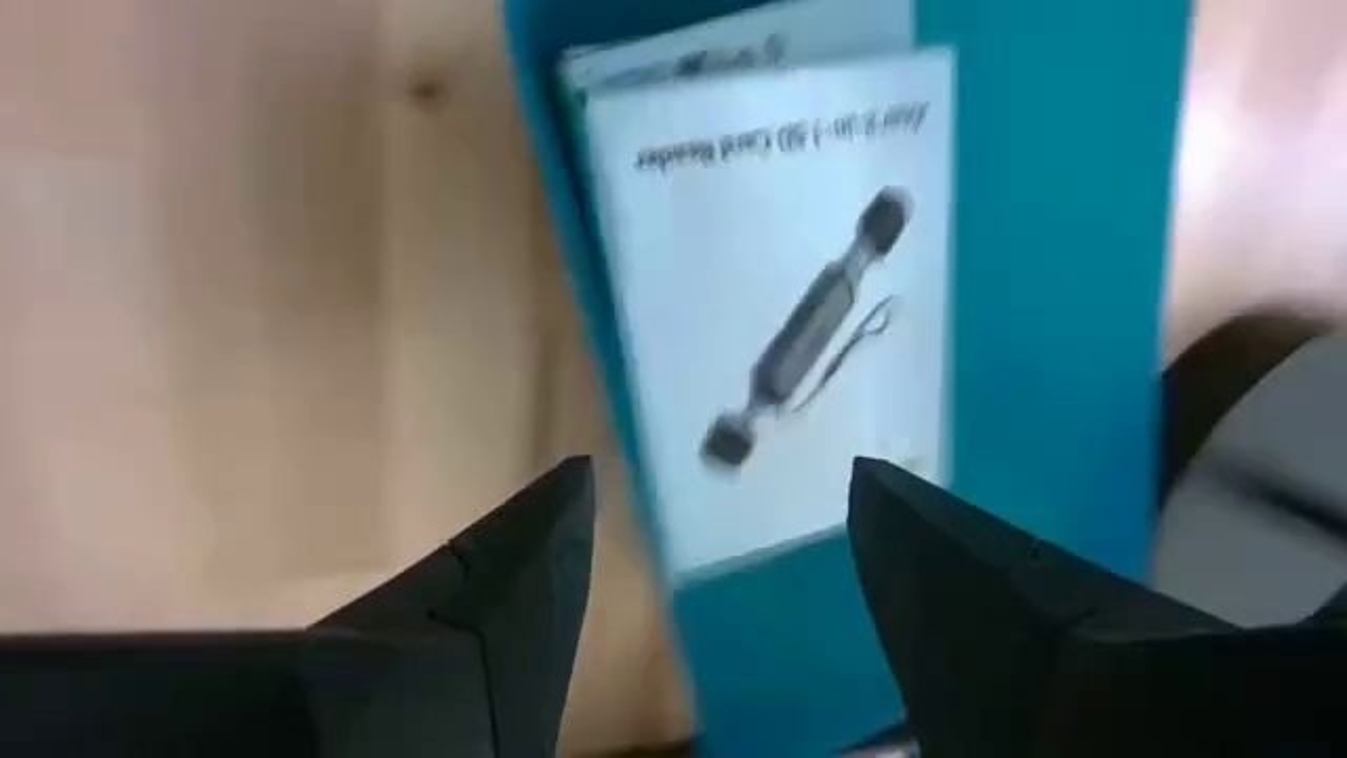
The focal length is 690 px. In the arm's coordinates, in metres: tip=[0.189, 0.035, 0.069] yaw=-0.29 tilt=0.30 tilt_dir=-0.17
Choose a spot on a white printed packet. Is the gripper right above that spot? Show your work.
White printed packet: at (779, 316)
Spot straight below the gripper: (644, 382)
Error right in the picture ≈ 0.035 m
Error up in the picture ≈ 0.012 m
Picture right, in the arm's axes = (cos(yaw), sin(yaw)) = (cos(-0.29), sin(-0.29)) = (0.958, -0.286)
Picture up, in the arm's axes = (-sin(yaw), cos(yaw)) = (0.286, 0.958)
Move = error right · picture right + error up · picture up = 0.035 · (0.958, -0.286) + 0.012 · (0.286, 0.958) = (0.037, 0.001) m
Target = tip + move = (0.189, 0.035) + (0.037, 0.001) = (0.226, 0.036) m
Length of the move = √(0.037² + 0.001²) = 0.037 m
Lined up (within 0.02 m)? 0.037 ≥ 0.02, so no
